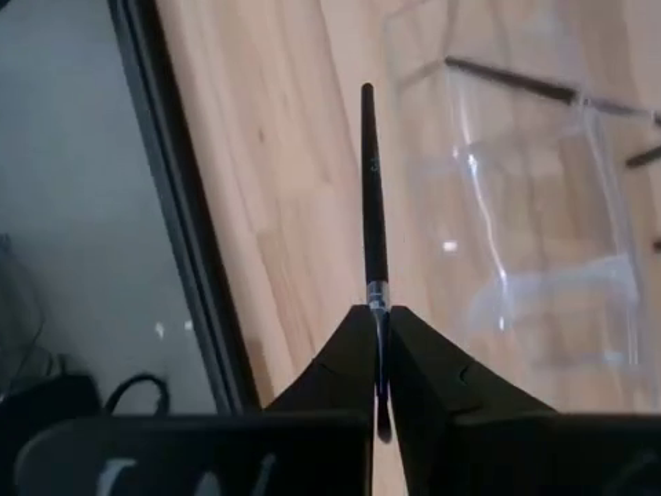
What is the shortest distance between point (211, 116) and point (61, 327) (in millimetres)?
1754

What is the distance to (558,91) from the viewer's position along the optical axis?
20.6cm

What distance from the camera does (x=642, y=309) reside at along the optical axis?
0.669 ft

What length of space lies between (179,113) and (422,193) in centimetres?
19.2

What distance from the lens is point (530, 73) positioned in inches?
8.28

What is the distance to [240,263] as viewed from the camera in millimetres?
326

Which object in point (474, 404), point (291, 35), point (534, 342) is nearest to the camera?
point (474, 404)

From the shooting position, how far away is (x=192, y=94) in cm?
32.0

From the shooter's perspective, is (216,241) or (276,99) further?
(216,241)

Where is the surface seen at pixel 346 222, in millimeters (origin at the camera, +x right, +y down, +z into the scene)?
(10, -16, 276)

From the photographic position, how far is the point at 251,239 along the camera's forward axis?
1.038 ft

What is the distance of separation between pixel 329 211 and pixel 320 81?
7.8cm

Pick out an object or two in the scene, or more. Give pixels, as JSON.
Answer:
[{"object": "silver ferrule", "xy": [378, 295]}]

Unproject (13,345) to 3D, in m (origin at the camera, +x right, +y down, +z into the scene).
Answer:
(-1.375, 0.421, 1.942)

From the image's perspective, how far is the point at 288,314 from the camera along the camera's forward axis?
0.312 m

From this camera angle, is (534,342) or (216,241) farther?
(216,241)

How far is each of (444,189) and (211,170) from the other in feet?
0.562

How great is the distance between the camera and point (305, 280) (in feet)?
0.983
